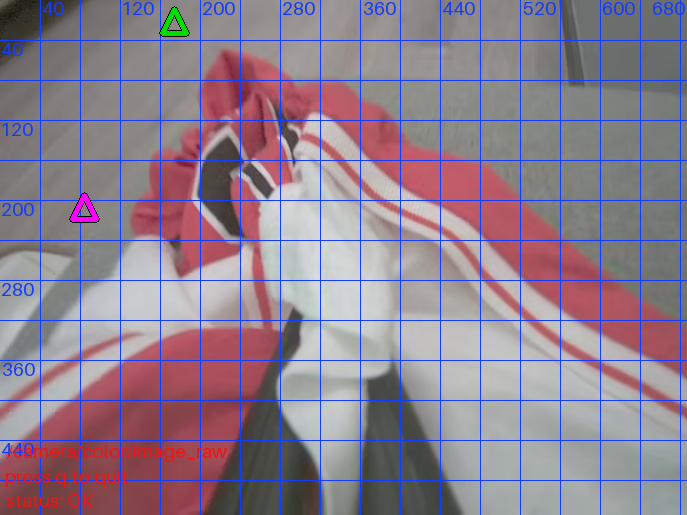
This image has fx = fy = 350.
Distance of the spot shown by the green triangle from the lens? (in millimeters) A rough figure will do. The spot shown by the green triangle sits about 1218mm away.
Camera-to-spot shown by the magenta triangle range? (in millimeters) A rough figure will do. Close to 743mm.
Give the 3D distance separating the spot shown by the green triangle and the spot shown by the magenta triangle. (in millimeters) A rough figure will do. It comes to 866mm.
